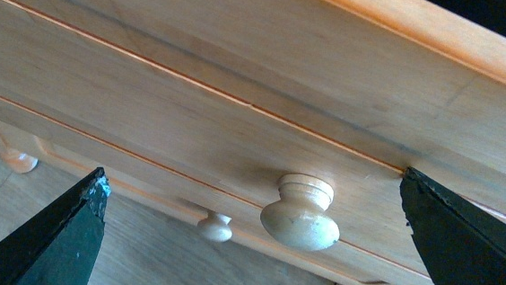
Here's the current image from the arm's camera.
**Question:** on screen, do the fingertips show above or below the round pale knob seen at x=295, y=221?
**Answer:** Above.

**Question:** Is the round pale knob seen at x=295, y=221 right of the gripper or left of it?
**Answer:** Right.

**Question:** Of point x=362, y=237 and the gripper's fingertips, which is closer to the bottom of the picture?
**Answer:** Point x=362, y=237.

